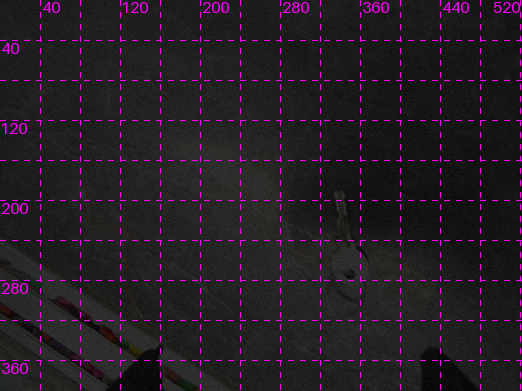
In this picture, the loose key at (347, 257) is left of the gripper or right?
right
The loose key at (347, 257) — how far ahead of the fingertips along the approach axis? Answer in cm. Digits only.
5.7
